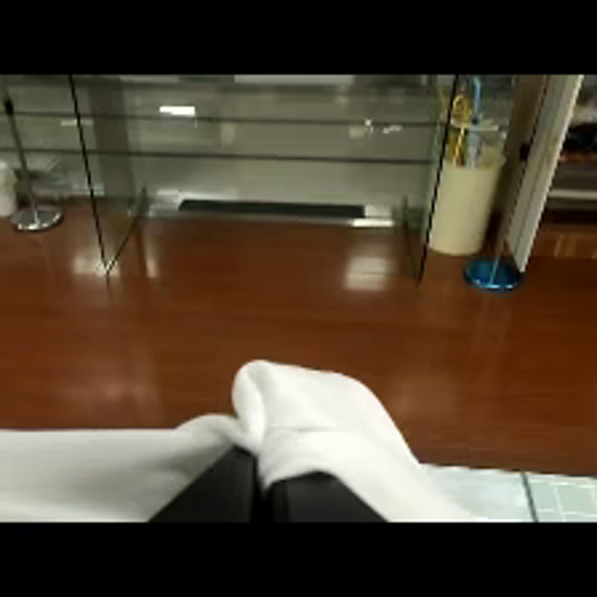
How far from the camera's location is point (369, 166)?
6.289 ft

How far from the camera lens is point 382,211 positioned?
199.0cm
